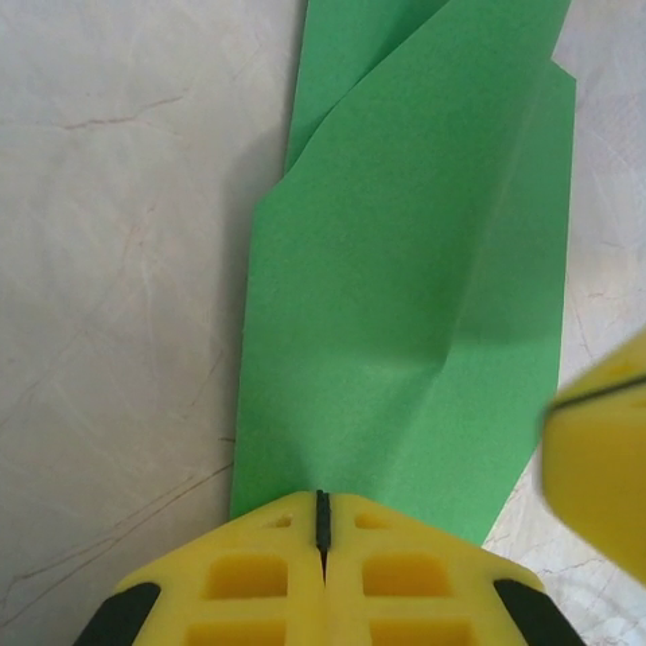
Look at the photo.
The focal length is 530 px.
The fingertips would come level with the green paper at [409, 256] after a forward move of 0.03 m.
